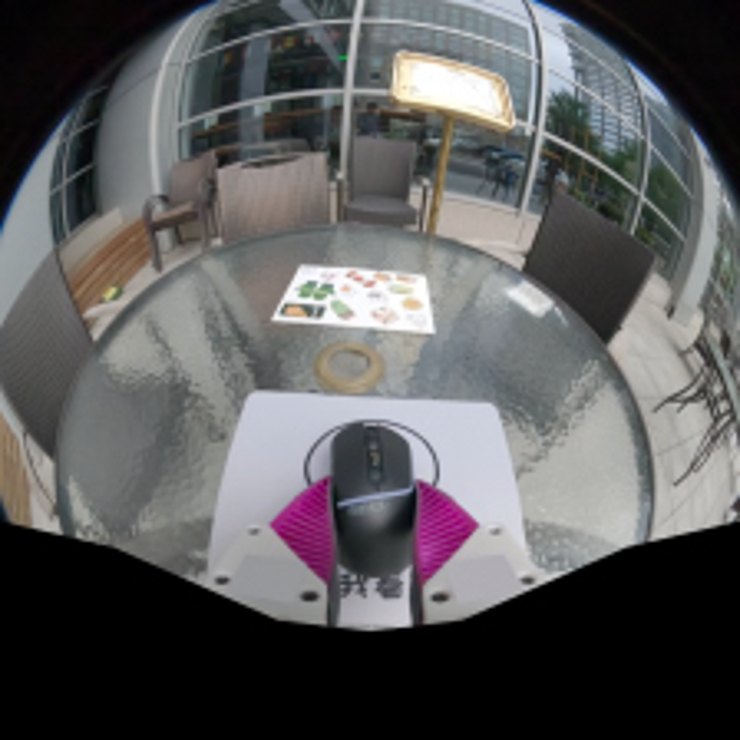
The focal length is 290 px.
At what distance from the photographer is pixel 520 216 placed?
8.020ft

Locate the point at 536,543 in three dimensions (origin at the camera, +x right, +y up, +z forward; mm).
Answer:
(150, -158, 192)

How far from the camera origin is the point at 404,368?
326mm

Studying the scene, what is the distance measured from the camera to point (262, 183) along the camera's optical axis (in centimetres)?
98.4

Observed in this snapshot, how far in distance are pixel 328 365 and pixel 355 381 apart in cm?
3.8

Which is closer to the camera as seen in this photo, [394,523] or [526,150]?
[394,523]

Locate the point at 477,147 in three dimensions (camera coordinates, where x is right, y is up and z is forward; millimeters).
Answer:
(1041, 2168, 2028)

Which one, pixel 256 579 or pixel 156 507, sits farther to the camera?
pixel 156 507

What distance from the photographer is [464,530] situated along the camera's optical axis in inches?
3.81

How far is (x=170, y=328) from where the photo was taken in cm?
35.8

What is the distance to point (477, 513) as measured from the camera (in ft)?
0.707

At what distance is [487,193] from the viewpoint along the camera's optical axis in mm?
2394

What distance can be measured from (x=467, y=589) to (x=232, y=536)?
0.204 m

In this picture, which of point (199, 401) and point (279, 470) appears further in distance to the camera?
point (199, 401)

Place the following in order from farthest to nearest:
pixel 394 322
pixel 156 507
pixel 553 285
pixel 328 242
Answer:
1. pixel 553 285
2. pixel 328 242
3. pixel 394 322
4. pixel 156 507

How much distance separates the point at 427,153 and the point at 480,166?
55.4 cm

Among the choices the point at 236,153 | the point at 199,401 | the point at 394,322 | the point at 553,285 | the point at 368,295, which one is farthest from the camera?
the point at 236,153

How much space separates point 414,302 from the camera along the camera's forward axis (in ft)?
1.362

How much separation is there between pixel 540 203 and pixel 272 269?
3514 millimetres

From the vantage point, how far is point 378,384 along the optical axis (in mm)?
308

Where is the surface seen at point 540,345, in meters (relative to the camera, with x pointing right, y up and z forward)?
(0.251, 0.036, 0.375)

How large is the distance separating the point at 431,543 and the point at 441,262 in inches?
20.21

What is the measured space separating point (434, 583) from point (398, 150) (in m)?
2.565
